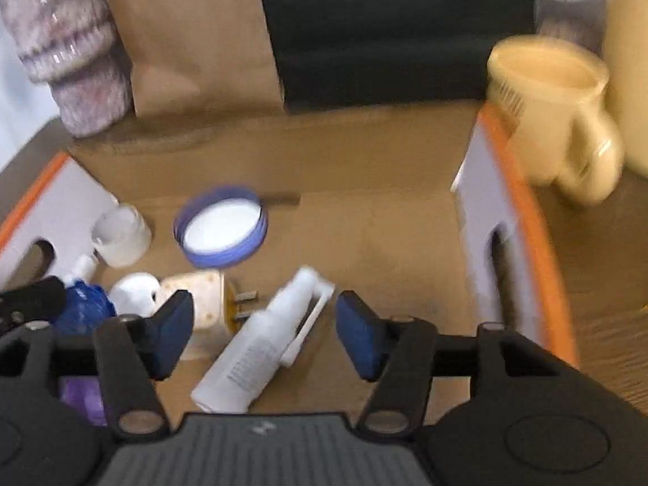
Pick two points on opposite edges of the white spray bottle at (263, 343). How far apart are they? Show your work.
True size ≈ 3.1 cm
Opposite edges: (242, 327), (290, 364)
Size in the image = sqrt((290 - 242)^2 + (364 - 327)^2) = 61 px
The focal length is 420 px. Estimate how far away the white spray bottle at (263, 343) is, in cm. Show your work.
Depth = focal length * true size / size in the image = 420 * 3.1 / 61 = 21.3 cm
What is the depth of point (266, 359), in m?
0.199
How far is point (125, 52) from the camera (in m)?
0.518
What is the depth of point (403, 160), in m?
0.268
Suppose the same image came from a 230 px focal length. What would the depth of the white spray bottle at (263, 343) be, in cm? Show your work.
Depth = focal length * true size / size in the image = 230 * 3.1 / 61 = 11.7 cm
